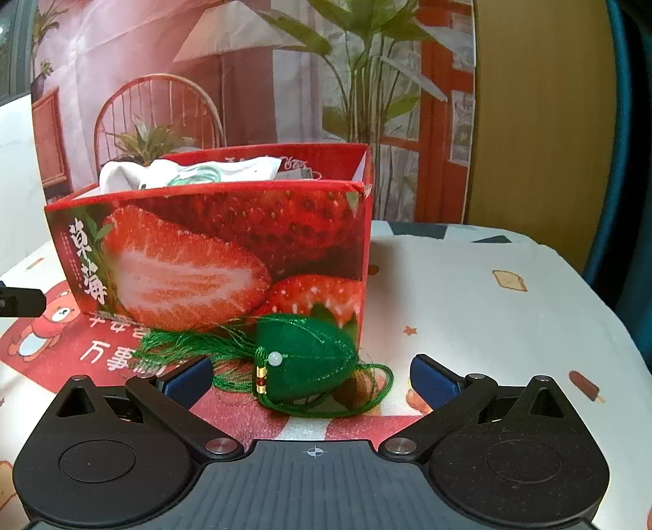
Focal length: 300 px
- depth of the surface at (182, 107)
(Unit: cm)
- I'd estimate 54.6 centimeters.
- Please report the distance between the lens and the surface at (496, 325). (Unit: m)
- Maybe 0.246 meters.
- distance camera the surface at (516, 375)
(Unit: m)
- 0.192 meters, roughly.
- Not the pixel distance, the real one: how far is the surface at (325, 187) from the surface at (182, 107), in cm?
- 59.2 centimeters or so.
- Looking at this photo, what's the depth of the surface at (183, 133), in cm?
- Somewhere near 58.0 centimeters.
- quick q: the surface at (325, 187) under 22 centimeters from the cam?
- yes
